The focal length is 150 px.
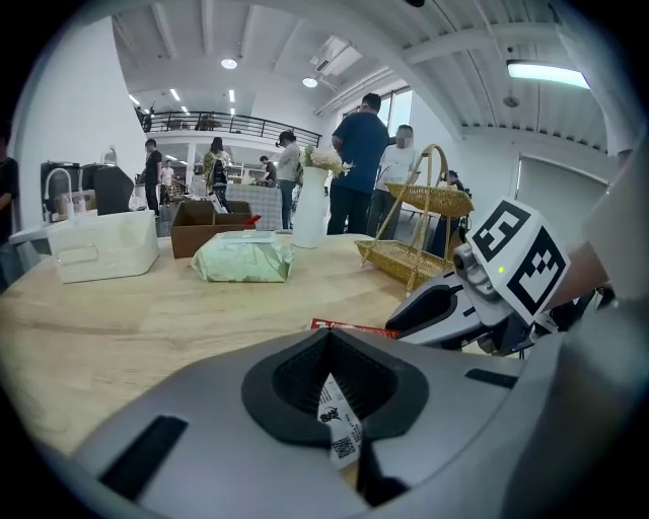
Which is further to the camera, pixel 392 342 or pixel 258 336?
pixel 258 336

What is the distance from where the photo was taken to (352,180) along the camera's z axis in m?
1.21

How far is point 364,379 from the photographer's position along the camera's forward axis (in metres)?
0.07

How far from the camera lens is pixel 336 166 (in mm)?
395

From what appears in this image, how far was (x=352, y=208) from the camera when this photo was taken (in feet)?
4.50

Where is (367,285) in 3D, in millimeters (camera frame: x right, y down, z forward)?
(84, 60, 303)

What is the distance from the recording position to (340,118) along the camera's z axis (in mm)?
4436

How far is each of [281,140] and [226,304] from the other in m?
2.21

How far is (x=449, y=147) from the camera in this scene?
2.05 m

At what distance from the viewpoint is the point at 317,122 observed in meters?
4.81

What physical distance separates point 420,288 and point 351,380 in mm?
158

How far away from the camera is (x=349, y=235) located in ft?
2.44

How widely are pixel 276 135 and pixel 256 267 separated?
20.301 ft

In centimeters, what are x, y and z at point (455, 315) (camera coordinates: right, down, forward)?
(12.0, 5.6, 11.2)

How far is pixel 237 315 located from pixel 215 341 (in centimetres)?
4.4

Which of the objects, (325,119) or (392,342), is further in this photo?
(325,119)

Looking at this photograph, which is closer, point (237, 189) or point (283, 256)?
point (283, 256)

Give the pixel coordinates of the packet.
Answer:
(340, 431)
